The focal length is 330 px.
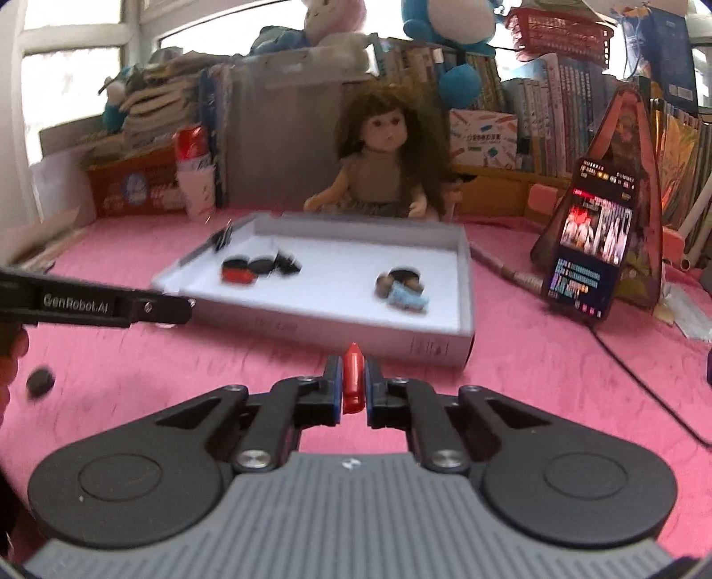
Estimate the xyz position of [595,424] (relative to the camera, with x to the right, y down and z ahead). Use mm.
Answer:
(174, 100, 176)

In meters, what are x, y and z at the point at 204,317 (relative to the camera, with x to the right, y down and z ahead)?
(-0.137, 0.030, 0.283)

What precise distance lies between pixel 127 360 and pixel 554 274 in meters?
0.419

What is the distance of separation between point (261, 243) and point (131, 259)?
21.8 centimetres

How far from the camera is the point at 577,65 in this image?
39.3 centimetres

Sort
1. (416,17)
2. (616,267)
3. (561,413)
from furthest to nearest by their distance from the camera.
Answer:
(416,17) → (616,267) → (561,413)

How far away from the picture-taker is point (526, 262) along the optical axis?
0.395 metres

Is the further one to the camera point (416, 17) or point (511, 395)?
point (416, 17)

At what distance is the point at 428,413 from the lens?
0.077 m

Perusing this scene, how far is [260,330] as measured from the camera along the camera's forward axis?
269mm

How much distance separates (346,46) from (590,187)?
1.592ft

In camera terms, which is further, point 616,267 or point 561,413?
point 616,267

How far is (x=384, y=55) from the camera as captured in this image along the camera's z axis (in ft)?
1.636

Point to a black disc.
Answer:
[40,381]

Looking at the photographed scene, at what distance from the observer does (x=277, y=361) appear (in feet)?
0.824

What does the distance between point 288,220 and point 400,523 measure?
1.509ft

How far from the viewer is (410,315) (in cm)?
30.2

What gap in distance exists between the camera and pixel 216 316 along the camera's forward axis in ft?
0.908
